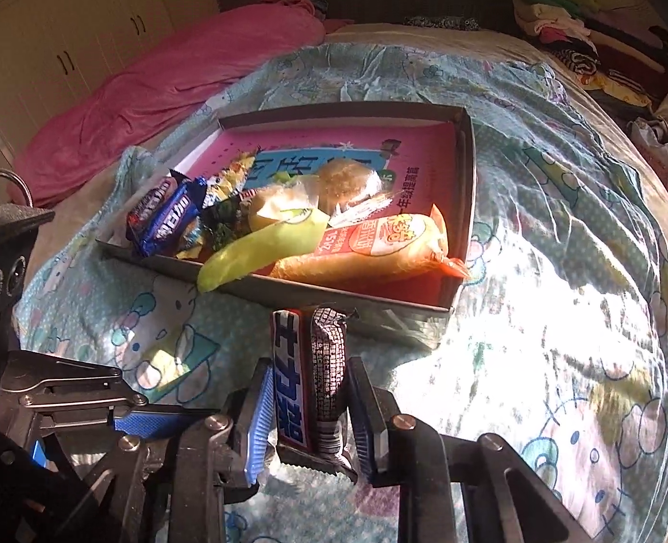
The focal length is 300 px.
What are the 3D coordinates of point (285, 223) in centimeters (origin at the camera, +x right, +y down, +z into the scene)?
(-2.1, -2.1, 12.8)

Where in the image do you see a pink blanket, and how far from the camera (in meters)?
(161, 93), 0.517 meters

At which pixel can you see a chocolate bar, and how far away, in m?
[308,386], 0.102 m

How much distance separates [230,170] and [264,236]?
5.03 inches

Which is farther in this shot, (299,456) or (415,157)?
(415,157)

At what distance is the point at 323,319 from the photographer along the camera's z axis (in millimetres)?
112

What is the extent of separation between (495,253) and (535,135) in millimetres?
228

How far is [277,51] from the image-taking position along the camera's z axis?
2.327 ft

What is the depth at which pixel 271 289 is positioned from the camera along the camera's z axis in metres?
0.146

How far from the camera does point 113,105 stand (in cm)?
47.8

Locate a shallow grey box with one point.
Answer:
(467, 179)

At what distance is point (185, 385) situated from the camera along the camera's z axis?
6.03 inches

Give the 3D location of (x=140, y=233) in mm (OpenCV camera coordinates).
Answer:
(-131, -28, 169)

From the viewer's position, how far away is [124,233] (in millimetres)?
211

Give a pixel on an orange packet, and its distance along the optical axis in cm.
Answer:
[377,246], 12.7 cm

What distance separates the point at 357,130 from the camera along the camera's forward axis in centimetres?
28.5

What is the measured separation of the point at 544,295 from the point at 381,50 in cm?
54.4

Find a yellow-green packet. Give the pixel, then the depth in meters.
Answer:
(262,246), 0.122 meters

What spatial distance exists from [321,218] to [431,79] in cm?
44.1

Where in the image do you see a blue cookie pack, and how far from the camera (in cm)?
(169, 215), 17.3 cm

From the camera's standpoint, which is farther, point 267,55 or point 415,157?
point 267,55

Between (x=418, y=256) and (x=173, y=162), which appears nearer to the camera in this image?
(x=418, y=256)

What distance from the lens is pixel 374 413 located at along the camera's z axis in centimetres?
8.2
